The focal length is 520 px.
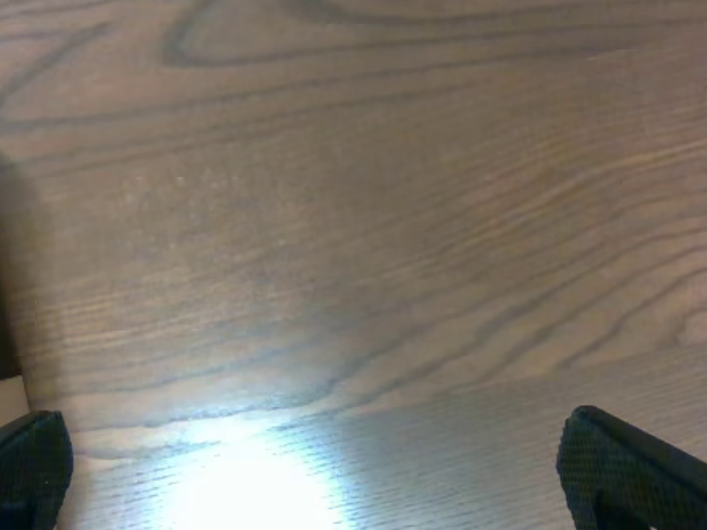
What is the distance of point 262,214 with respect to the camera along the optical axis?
1.096 ft

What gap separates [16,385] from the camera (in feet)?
1.066

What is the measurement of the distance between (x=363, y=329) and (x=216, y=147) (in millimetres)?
152

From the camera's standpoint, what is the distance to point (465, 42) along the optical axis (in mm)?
334

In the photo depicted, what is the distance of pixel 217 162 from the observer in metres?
0.332

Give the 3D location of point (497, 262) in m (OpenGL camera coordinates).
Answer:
(0.091, 0.002, -0.340)

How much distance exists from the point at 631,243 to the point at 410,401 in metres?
0.172

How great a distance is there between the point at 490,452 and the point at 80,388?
274 millimetres

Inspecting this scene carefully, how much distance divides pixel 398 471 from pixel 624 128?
26.3cm

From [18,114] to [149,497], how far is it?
272mm

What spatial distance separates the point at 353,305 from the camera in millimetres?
338

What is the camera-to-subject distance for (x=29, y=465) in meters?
0.080

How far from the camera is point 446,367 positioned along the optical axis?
0.341 meters

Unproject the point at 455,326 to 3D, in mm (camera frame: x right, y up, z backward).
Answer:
(65, -39, -340)

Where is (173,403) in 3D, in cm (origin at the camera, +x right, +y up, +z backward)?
(-12.0, -9.2, -33.6)

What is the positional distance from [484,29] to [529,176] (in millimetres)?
98

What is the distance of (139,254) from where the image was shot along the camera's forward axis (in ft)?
1.089

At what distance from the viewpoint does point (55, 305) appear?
0.331 meters
